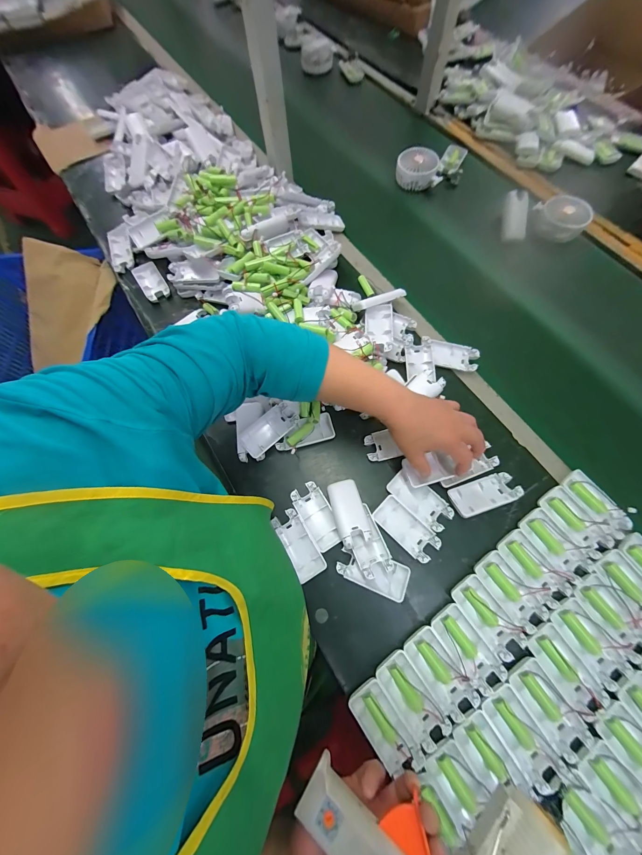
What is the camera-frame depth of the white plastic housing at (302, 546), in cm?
41.7
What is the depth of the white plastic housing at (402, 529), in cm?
41.8
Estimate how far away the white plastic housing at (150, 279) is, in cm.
59.0
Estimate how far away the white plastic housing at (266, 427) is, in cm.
45.9
